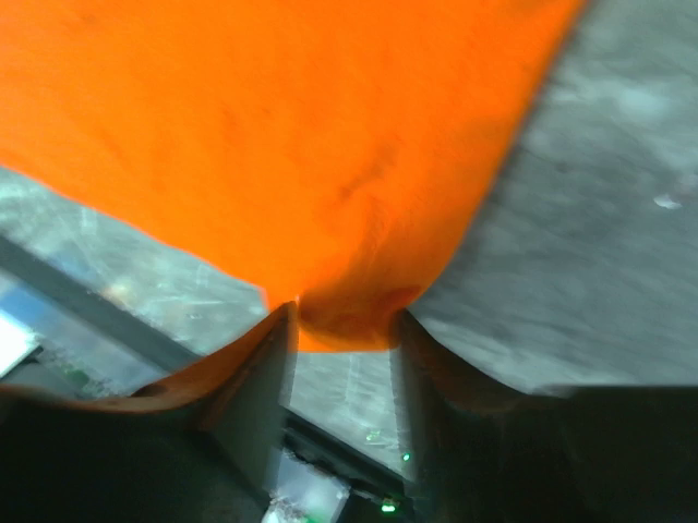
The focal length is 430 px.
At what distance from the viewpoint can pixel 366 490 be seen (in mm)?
315

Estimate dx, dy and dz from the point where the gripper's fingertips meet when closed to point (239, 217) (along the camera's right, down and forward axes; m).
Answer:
(-0.040, -0.035, 0.015)

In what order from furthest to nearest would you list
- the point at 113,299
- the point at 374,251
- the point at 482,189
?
the point at 113,299 → the point at 374,251 → the point at 482,189

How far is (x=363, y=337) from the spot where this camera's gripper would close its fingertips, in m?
0.017

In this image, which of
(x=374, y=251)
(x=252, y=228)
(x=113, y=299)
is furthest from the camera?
(x=113, y=299)

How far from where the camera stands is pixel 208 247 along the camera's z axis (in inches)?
7.69

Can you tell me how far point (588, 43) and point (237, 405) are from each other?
89 mm

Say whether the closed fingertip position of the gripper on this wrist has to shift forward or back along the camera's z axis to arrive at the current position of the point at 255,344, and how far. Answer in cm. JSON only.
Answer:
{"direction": "back", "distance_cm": 4.6}

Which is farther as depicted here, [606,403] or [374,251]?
[374,251]

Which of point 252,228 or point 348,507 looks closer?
point 252,228

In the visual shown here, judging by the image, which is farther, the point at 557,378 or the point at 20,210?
the point at 20,210

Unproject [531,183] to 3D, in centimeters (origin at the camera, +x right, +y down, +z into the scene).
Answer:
(4.0, -1.7, 9.8)

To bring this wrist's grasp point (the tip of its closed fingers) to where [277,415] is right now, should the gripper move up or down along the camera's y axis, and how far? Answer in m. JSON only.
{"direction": "down", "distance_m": 0.023}

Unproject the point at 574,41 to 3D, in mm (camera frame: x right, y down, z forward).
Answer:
(38, -38, 75)

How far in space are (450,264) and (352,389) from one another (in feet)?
0.423

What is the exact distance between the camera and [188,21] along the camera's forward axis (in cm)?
11.1

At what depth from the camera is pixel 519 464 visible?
0.038 m

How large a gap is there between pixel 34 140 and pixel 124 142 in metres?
0.076

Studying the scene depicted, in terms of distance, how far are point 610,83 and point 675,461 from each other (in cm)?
7.0

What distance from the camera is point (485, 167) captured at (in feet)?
0.326

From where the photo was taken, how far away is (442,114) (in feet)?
0.311

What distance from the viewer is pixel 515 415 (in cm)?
3.9

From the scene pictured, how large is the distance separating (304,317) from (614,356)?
10.4cm

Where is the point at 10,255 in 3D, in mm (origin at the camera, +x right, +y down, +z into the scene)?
(-332, -4, 405)

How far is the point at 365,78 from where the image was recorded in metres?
0.098

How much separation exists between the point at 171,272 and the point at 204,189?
0.321 ft

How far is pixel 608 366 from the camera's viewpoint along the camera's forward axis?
12.8cm
